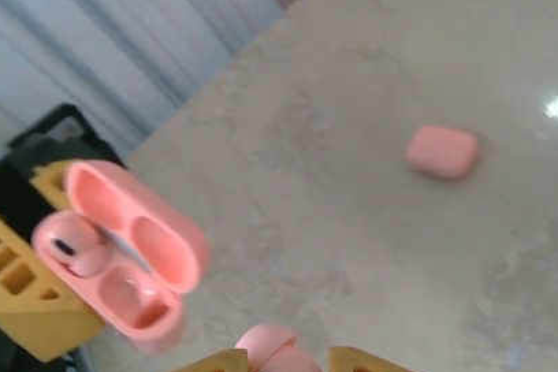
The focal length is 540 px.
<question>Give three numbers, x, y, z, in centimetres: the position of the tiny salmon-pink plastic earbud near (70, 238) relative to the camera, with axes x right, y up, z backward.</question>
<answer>(-7.0, -1.9, -17.2)</answer>
